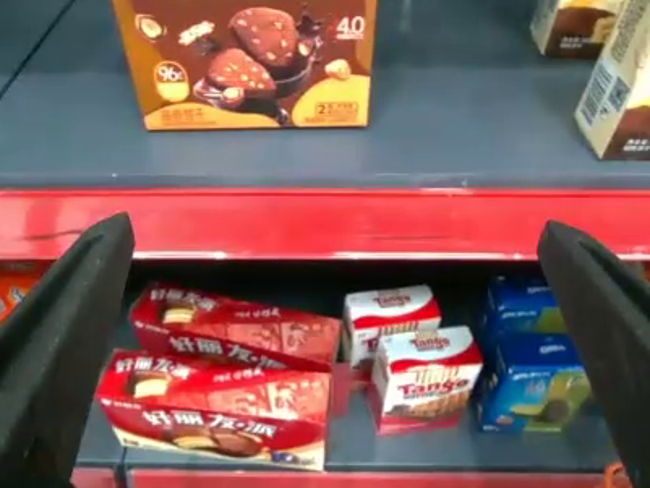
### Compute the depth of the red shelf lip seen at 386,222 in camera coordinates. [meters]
Somewhere near 0.292 meters.

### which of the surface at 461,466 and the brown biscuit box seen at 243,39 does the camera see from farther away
I think the surface at 461,466.

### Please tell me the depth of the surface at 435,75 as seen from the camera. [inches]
Somewhere near 14.4 inches.

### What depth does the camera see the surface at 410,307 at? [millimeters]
Depth: 593 millimeters.

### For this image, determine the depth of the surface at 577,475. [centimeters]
Estimated at 58.7 centimeters.

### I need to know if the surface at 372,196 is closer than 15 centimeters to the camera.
Nope

